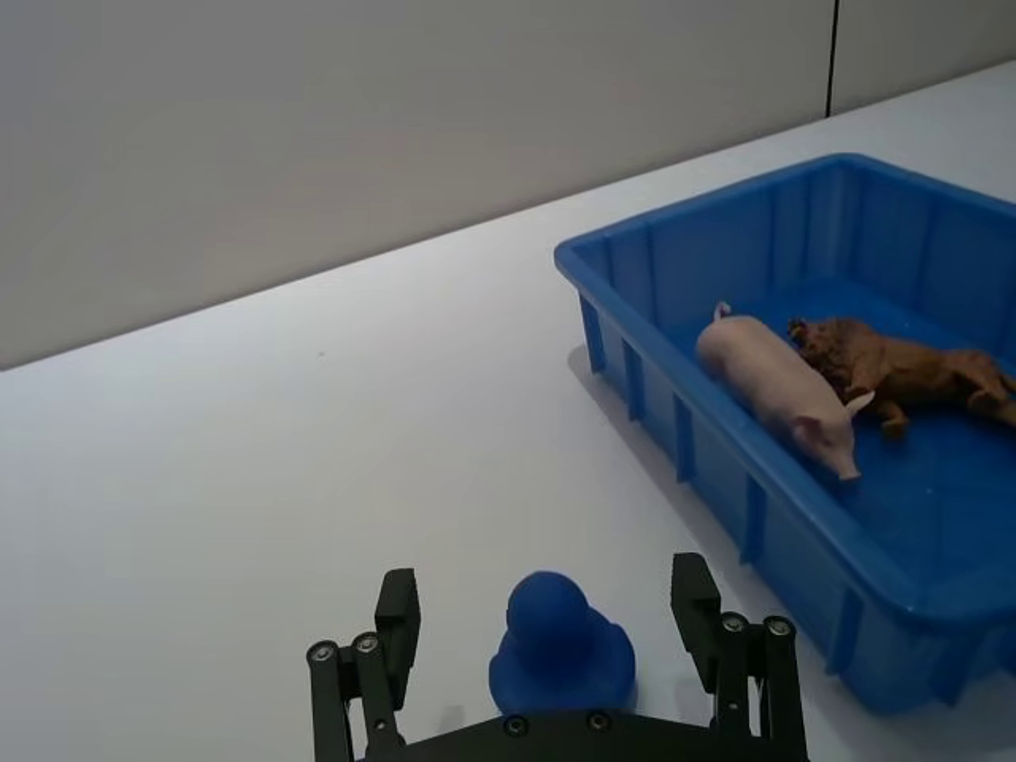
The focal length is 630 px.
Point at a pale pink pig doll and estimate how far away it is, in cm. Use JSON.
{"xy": [791, 400], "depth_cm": 22.9}
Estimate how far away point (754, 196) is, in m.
0.329
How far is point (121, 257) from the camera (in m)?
0.490
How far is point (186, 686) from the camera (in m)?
0.243
